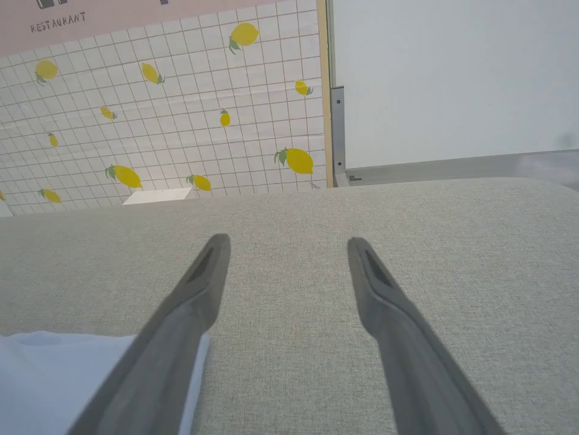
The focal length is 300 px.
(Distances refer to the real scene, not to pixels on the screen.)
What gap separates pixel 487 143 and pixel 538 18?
0.379 meters

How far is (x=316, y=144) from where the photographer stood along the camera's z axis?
0.893 meters

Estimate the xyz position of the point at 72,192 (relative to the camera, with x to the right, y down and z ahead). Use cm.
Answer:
(-80.1, -9.2, 105.2)

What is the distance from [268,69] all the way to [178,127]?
0.325 metres

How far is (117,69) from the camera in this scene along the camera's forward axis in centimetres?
80.4

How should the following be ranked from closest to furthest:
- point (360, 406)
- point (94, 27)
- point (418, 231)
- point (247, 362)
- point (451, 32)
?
point (360, 406) → point (247, 362) → point (418, 231) → point (94, 27) → point (451, 32)

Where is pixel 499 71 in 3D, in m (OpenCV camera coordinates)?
(0.654, -0.453, 0.923)

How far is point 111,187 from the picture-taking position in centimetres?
102.8

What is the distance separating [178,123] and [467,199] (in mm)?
801

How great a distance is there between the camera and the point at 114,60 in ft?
2.598

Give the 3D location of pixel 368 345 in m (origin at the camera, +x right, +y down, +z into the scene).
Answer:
(0.058, 0.092, 0.216)

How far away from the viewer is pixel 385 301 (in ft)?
0.265

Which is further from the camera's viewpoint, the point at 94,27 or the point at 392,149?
the point at 392,149

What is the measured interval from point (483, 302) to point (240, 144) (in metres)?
0.794

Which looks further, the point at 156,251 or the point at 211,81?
the point at 211,81

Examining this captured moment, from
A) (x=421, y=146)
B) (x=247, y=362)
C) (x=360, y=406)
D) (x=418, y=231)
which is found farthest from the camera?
(x=421, y=146)

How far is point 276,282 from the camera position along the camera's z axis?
277 mm

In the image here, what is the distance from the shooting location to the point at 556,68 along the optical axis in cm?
90.6

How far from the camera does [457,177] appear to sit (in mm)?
1121

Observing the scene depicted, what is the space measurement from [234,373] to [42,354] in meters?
0.165

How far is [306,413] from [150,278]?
203 millimetres

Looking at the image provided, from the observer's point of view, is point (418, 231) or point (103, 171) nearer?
point (418, 231)

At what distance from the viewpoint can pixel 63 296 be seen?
29.4 cm
